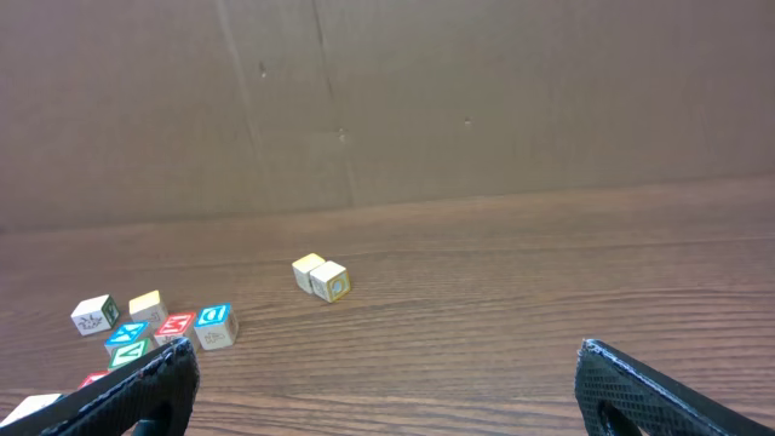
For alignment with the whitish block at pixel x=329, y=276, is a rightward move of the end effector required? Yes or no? no
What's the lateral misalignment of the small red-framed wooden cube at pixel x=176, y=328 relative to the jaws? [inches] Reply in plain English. The lateral move that lines the hand up with the small red-framed wooden cube at pixel x=176, y=328 is 8.1in left.
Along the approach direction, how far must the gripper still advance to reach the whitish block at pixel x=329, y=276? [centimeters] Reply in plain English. The remaining forward travel before the fingers are even with the whitish block at pixel x=329, y=276 is 28.8cm.
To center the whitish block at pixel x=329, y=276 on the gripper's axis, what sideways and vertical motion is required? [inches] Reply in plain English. To line the gripper up with the whitish block at pixel x=329, y=276 in its own frame, it should move 2.4in left and 6.5in down.
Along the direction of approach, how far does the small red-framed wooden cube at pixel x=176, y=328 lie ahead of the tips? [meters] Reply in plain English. The small red-framed wooden cube at pixel x=176, y=328 lies ahead of the gripper tips, along the gripper axis, by 0.228m.
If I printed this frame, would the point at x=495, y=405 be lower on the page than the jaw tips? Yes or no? Yes.
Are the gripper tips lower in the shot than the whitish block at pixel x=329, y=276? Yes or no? Yes.
